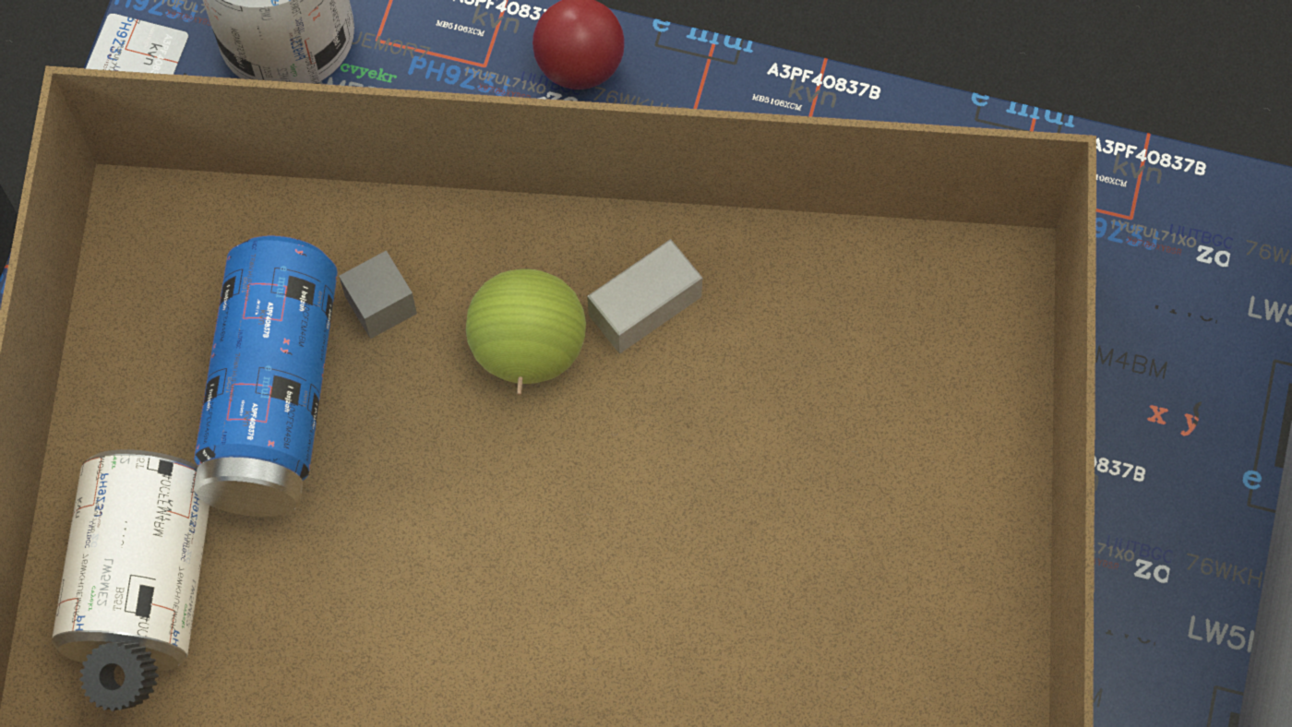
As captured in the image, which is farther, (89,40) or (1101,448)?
(89,40)

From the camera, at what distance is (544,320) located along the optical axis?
4.486 feet

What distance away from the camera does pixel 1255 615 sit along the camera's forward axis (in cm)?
137.5

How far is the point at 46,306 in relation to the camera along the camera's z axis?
1389 millimetres

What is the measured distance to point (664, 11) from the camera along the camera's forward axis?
98.15 inches

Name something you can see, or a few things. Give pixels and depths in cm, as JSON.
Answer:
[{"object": "can", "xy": [132, 557], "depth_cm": 130.8}, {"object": "ball", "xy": [578, 43], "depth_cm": 145.1}]

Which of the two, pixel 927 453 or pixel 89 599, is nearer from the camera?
pixel 89 599

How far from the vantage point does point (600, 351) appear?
1431 millimetres

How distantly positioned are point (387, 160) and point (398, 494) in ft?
0.668

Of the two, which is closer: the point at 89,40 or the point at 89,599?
the point at 89,599

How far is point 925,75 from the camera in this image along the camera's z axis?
8.090 feet

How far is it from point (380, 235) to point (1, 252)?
32.24 inches

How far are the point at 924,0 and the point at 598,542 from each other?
1251 mm

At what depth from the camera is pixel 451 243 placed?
4.781ft

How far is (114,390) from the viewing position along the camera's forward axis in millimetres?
1422

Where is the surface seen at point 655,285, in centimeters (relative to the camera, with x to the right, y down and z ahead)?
(0.6, -4.6, 141.3)

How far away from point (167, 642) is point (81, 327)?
9.10 inches

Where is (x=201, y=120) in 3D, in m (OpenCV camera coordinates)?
(-0.262, -0.143, 1.410)
